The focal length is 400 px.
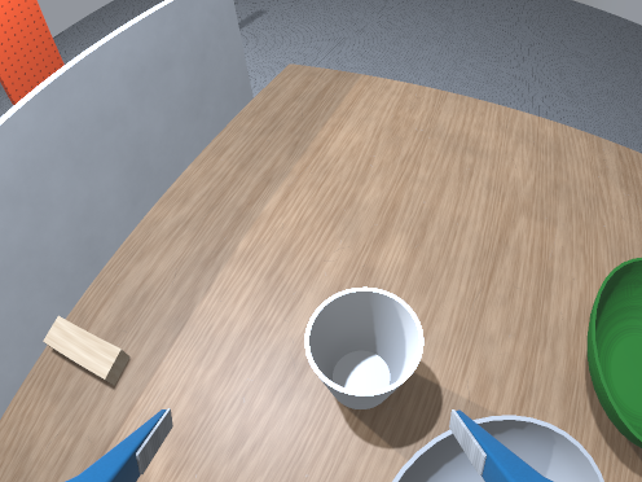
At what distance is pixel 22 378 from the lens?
39.0 cm

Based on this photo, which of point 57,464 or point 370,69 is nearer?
point 57,464

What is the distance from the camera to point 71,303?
0.46m

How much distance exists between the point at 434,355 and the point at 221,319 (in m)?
0.18

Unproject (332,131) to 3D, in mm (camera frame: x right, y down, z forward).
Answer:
(14, -138, 487)

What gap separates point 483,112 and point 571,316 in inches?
12.32

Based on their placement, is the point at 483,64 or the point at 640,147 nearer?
the point at 640,147

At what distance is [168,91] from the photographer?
0.51m

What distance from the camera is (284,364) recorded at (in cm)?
30.8

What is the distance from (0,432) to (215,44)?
603 millimetres

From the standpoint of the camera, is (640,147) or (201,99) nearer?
(201,99)

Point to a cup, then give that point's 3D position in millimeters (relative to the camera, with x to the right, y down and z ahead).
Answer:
(364, 345), at (34, 81, 301)

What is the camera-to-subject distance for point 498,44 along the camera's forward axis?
219.1cm

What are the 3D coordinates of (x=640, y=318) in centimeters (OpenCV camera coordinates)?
(30.3, 7.3, 28.7)

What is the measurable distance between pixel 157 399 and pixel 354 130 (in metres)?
0.38

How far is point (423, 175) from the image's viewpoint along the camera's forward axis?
1.405 ft

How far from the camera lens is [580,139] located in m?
0.46

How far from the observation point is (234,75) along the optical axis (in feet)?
2.12

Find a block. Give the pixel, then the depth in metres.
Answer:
(87, 350), 0.302 metres
